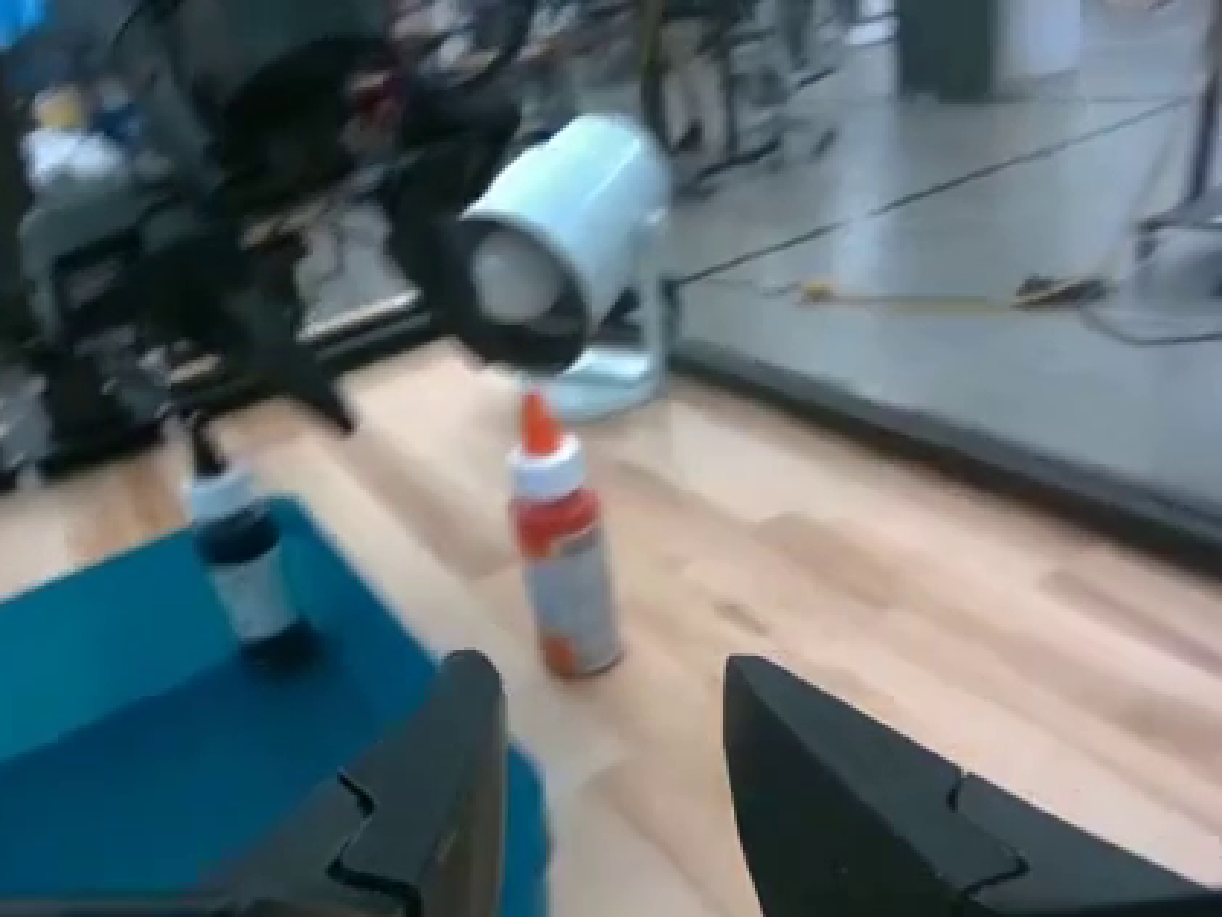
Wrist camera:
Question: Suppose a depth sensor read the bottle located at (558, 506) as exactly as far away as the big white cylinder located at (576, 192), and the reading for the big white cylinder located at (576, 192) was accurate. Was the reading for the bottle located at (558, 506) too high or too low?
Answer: too high

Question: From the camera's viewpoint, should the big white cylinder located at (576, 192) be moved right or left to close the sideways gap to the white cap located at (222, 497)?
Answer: left

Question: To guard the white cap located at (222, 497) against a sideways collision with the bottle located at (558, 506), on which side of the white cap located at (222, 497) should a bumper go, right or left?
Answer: right

